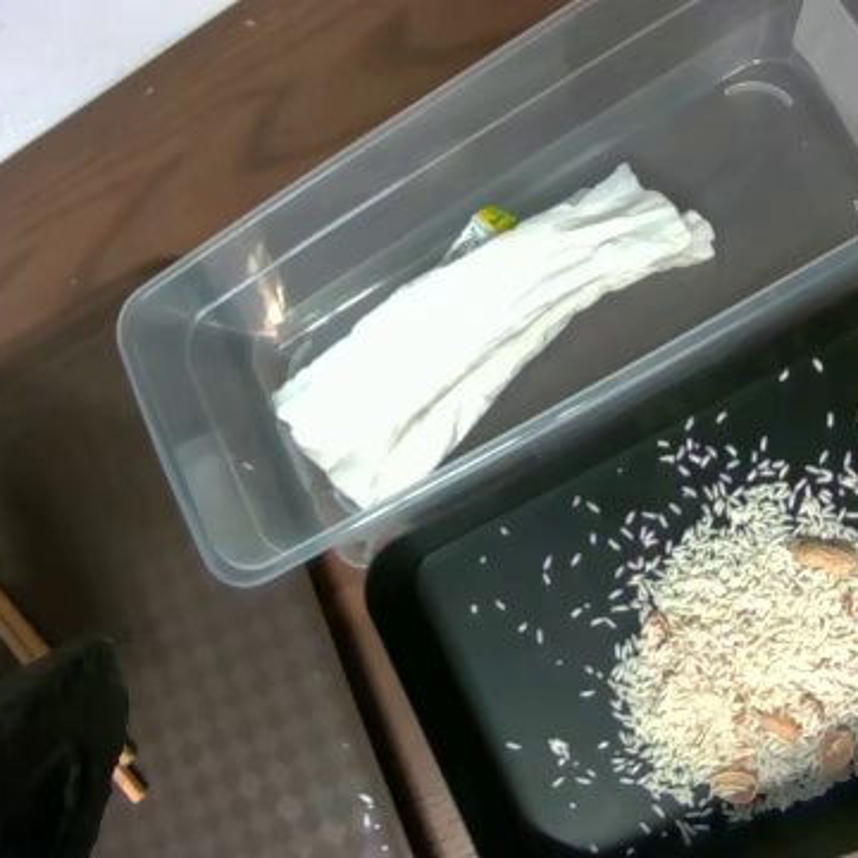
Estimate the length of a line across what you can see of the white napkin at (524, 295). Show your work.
Actual size ≈ 19.5 cm
Opposite edges: (312, 459), (658, 193)
Apparent size = √((658 − 312)² + (459 − 193)²) = 436 px
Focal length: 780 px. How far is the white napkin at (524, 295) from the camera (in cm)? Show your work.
Distance from the camera = focal length × actual size / apparent size = 780 × 19.5 / 436 = 34.9 cm
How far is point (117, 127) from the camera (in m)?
0.45
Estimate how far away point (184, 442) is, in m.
0.31
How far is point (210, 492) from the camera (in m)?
0.31
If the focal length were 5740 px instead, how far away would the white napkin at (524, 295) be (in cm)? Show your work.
Distance from the camera = focal length × actual size / apparent size = 5740 × 19.5 / 436 = 256.7 cm
